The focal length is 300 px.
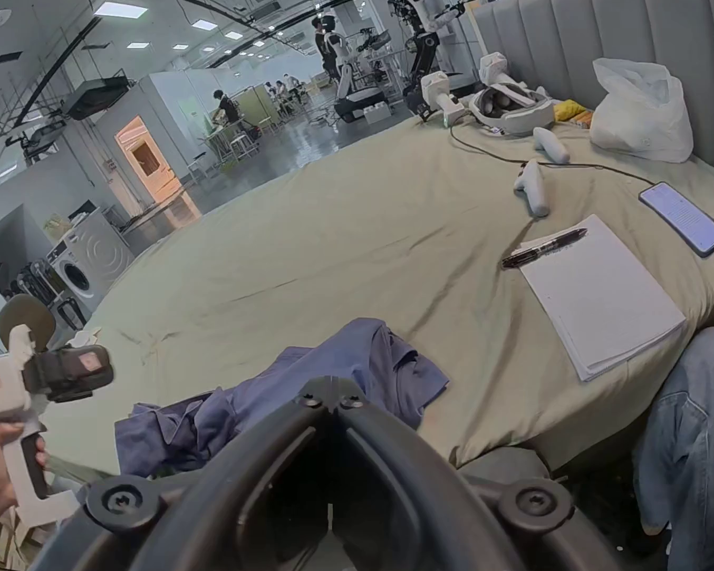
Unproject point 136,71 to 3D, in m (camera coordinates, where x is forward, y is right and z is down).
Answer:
(4.607, -5.342, -5.063)

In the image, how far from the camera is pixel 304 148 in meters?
3.758

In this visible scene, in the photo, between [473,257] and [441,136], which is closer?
[473,257]

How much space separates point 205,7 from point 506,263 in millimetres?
7936

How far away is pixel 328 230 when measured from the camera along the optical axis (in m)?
0.641

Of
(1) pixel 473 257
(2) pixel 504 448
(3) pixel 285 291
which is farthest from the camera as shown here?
(3) pixel 285 291

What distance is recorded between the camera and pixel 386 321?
0.395 m

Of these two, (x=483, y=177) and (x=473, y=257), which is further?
(x=483, y=177)

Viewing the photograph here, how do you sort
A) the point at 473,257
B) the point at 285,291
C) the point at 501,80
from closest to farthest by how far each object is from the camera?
1. the point at 473,257
2. the point at 285,291
3. the point at 501,80

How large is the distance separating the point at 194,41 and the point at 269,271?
7.871 metres

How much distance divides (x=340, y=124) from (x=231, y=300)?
412.7 cm

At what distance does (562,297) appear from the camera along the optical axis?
0.306m

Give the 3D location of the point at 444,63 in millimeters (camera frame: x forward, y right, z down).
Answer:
(3324, 1313, -3078)

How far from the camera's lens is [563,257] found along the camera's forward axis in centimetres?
34.1

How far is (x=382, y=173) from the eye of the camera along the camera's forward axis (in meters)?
0.764

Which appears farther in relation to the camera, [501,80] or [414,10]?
[414,10]

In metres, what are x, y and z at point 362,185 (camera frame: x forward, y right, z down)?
(0.755, 0.017, -0.262)

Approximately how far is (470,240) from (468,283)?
92 mm

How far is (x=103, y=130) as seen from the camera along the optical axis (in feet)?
16.194

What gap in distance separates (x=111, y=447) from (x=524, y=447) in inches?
24.82

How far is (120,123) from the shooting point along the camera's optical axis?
4947mm

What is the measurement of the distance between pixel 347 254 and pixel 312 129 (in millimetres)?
4796

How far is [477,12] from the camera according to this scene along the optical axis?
0.750m
